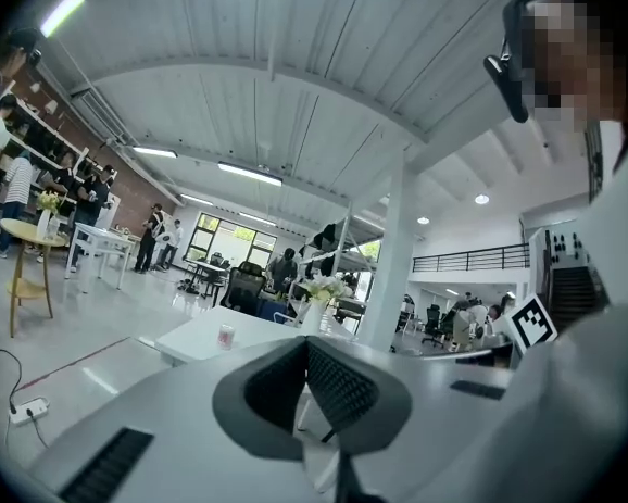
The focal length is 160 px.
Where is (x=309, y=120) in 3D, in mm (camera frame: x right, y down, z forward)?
(-41, -1667, 1761)

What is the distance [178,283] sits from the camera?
9.919ft

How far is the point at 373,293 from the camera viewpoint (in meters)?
1.666

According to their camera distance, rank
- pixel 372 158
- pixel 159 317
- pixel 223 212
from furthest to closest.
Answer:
pixel 223 212 → pixel 372 158 → pixel 159 317

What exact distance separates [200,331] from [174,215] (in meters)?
5.192

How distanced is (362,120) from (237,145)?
2.074 meters

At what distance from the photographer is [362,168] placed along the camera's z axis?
241.1cm

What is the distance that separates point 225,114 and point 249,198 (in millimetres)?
2721

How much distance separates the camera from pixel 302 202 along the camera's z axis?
4079 millimetres

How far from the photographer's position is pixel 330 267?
1.681m

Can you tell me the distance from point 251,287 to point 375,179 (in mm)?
2537

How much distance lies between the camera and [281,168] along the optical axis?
286.6 cm

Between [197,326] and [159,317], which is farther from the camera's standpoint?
[159,317]

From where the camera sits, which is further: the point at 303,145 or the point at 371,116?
the point at 303,145

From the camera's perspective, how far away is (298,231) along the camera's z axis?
4623 millimetres

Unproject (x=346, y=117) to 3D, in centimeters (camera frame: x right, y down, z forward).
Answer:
(39.4, -157.0, 161.5)

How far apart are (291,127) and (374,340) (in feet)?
9.047

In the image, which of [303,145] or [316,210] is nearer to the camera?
[303,145]

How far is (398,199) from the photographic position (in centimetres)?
174.1

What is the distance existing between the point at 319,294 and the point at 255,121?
2.453 metres

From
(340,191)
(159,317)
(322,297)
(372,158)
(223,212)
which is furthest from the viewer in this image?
(223,212)

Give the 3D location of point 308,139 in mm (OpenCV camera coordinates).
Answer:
(-68, -1607, 2093)

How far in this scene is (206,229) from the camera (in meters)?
4.070
